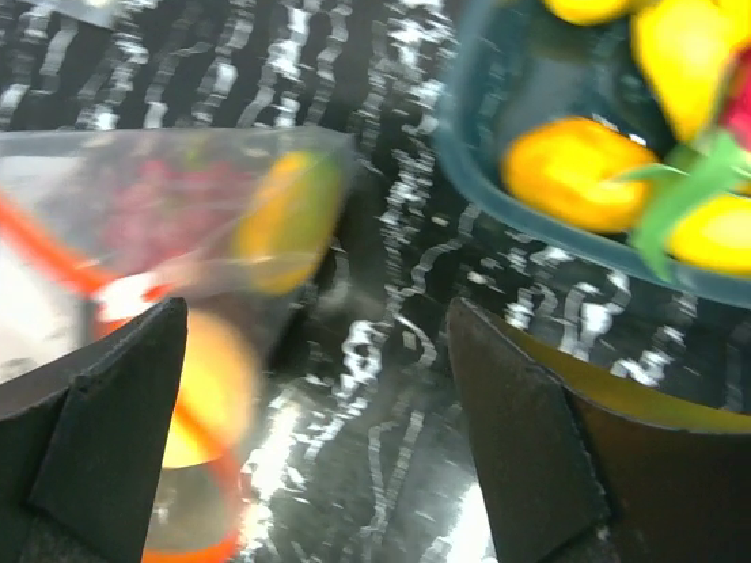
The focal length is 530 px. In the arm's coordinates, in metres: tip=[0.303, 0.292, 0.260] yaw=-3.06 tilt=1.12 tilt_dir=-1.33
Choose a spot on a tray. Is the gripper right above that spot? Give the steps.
Tray: pixel (480, 185)
Going straight down, the gripper lands at: (428, 343)
Error right in the image: about 0.044 m
Error up in the image: about 0.087 m
Image right, in the arm's axes = (cos(yaw), sin(yaw)) = (cos(-3.06), sin(-3.06)) = (-0.997, -0.082)
Image up, in the arm's axes = (-sin(yaw), cos(yaw)) = (0.082, -0.997)
Move = error right * image right + error up * image up = 0.044 * (-0.997, -0.082) + 0.087 * (0.082, -0.997) = (-0.037, -0.090) m
Goal = tip + move = (0.303, 0.292) + (-0.037, -0.090) = (0.266, 0.202) m
Distance to move = sqrt((-0.037)^2 + (-0.090)^2) = 0.097 m
Lined up (within 0.02 m)? 0.097 >= 0.02, so no
